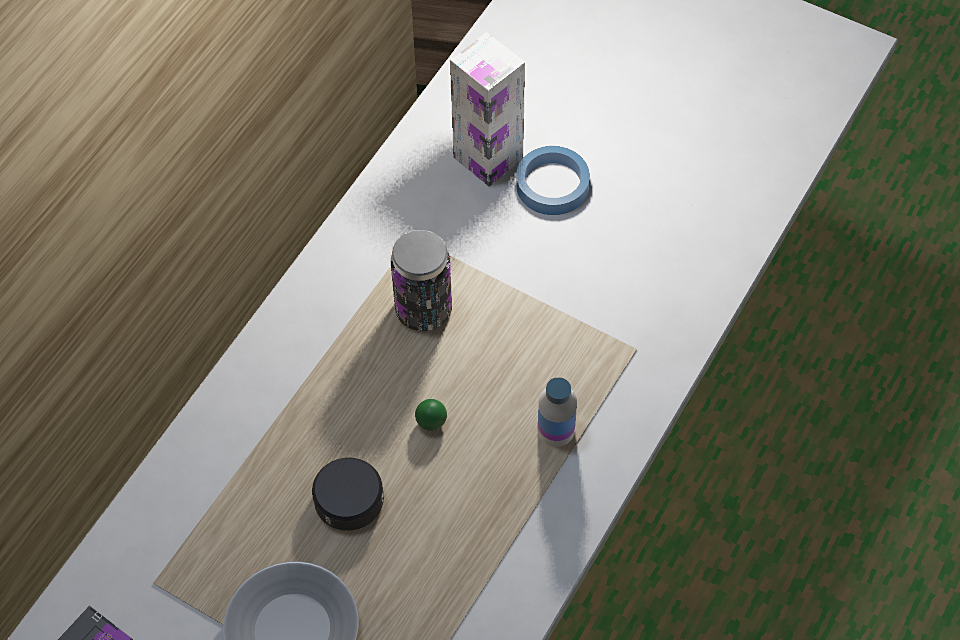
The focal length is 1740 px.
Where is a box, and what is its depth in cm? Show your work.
Location: (487, 108)
Endpoints: (452, 109), (523, 109)
Apparent size = 523 - 452 = 71 px
Physical size ~ 9.4 cm
Distance from the camera = focal length * physical size / apparent size = 1740 * 9.4 / 71 = 230.4 cm
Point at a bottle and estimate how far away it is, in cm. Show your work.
Location: (557, 413)
Endpoints: (538, 412), (575, 412)
Apparent size = 575 - 538 = 37 px
Physical size ~ 4.5 cm
Distance from the camera = focal length * physical size / apparent size = 1740 * 4.5 / 37 = 211.6 cm
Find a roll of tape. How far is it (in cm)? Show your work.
Location: (547, 202)
Endpoints: (516, 180), (589, 180)
Apparent size = 589 - 516 = 73 px
Physical size ~ 9.8 cm
Distance from the camera = focal length * physical size / apparent size = 1740 * 9.8 / 73 = 233.6 cm
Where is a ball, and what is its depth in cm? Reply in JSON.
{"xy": [431, 414], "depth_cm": 213.6}
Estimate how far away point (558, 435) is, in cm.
212.8
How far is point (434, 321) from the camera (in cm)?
222.2
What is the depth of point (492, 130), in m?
2.266
